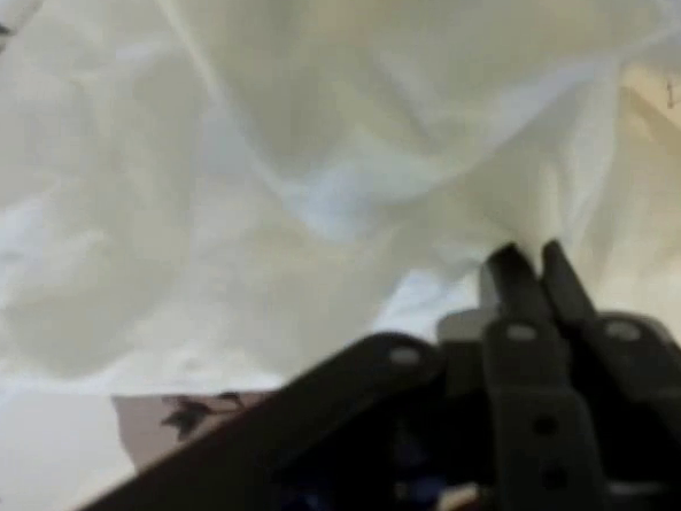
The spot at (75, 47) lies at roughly 14.9 centimetres from the camera.
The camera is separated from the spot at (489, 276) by 15.6 centimetres.
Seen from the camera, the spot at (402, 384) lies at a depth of 11.5 centimetres.
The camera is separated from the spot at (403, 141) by 14.5 centimetres.
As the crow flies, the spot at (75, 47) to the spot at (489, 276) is 8.5 centimetres.
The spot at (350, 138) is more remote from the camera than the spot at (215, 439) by 4.1 centimetres.
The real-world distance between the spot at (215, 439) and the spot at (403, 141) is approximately 6.4 centimetres.
